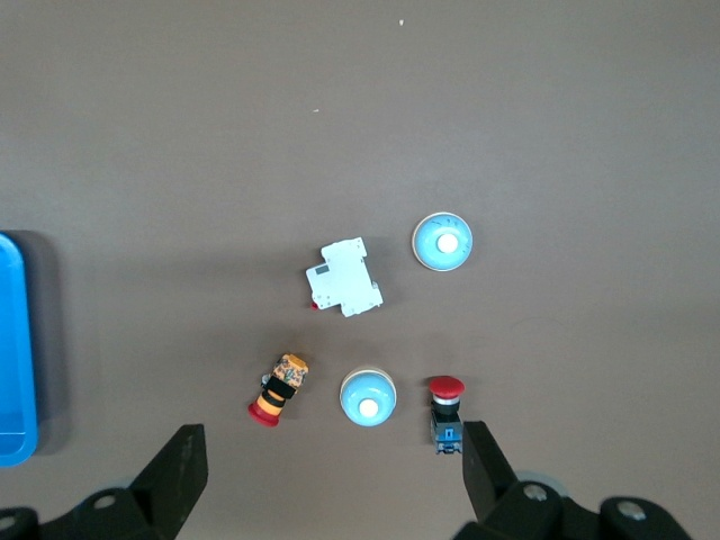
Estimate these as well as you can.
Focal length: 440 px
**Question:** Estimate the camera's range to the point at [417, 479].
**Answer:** 51.3 centimeters

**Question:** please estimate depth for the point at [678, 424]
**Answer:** 50.2 centimeters

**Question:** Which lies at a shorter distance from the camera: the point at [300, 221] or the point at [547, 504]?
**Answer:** The point at [547, 504]

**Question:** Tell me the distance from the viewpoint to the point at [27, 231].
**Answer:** 48.1 centimeters

